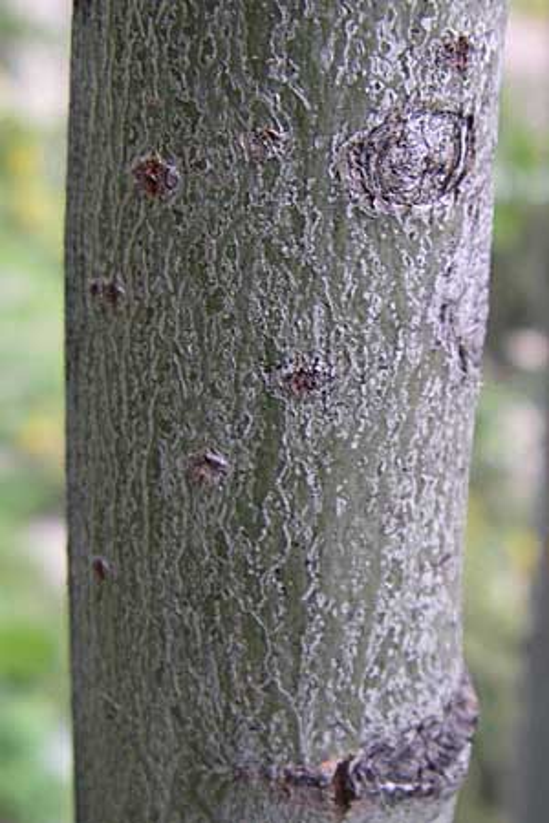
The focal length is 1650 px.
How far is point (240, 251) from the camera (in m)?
0.362
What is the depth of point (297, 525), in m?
0.383
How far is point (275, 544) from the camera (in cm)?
38.4
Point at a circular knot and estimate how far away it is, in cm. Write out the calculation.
Position in the image: (409, 158)
Edges: (346, 181), (471, 136)
Span in pixels = √((471 − 346)² + (181 − 136)²) = 133 px
Real span ≈ 2.9 cm
Depth = focal length × real span / span in pixels = 1650 × 2.9 / 133 = 36.0 cm
